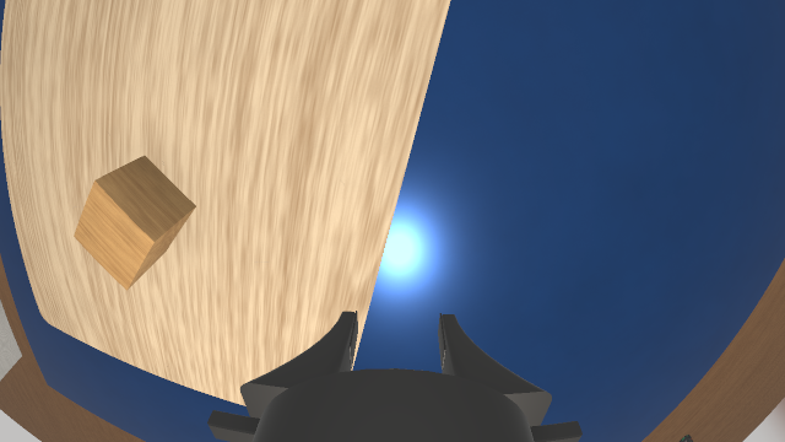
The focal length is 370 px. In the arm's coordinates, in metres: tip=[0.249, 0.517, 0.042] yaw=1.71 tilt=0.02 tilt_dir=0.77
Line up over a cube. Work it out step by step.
Cube: pixel (131, 219)
Spot straight below the gripper: (399, 234)
Offset right in the picture ≈ -0.137 m
Offset up in the picture ≈ 0.028 m
Picture right, in the arm's axes = (cos(yaw), sin(yaw)) = (cos(1.71), sin(1.71)) = (-0.139, 0.990)
Picture up, in the arm's axes = (-sin(yaw), cos(yaw)) = (-0.990, -0.139)
Move = offset right · picture right + offset up · picture up = -0.137 · (-0.139, 0.990) + 0.028 · (-0.990, -0.139) = (-0.009, -0.140) m
Target = tip + move = (0.249, 0.517) + (-0.009, -0.140) = (0.240, 0.377) m
Distance to move = √((-0.009)² + (-0.140)²) = 0.140 m
Lined up already (within 0.02 m)? 0.140 ≥ 0.02, so no
